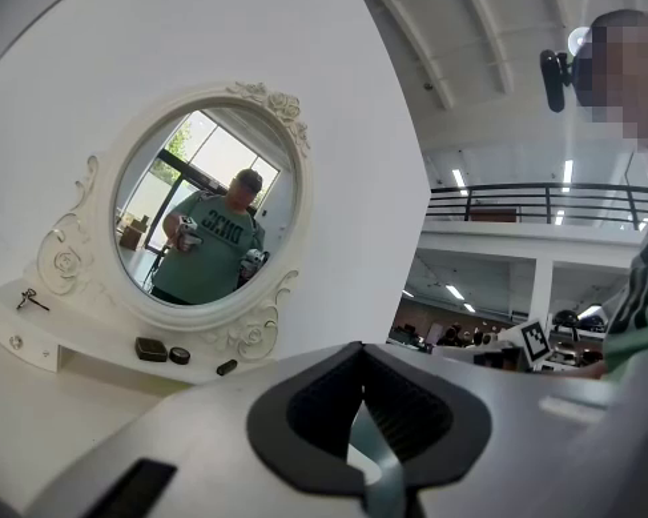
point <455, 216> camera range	302.4 centimetres
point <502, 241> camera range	214.4 centimetres
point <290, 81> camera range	50.6 centimetres
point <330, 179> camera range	66.4 centimetres
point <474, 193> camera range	298.9 centimetres
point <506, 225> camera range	213.7 centimetres
